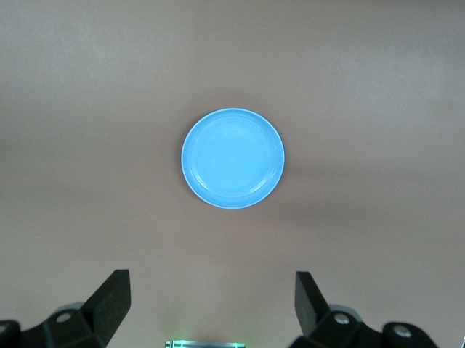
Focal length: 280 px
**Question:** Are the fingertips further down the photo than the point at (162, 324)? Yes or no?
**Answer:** No.

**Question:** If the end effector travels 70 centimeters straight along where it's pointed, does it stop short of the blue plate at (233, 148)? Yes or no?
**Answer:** No.

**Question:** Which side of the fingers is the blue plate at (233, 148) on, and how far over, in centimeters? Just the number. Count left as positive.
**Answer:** -1.3

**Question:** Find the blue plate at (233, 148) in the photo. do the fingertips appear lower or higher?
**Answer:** Lower.

